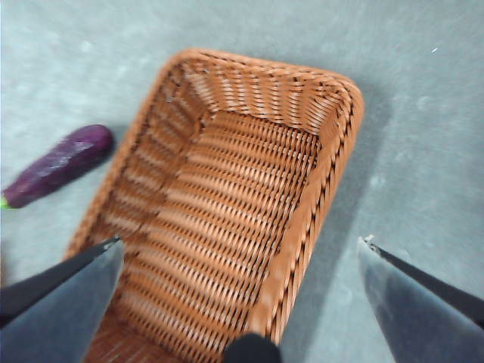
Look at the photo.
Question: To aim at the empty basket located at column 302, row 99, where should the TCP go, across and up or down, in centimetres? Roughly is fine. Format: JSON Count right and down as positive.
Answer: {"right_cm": 5, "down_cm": -3}

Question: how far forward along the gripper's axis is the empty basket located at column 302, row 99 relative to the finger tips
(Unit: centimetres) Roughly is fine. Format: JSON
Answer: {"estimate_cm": 18}

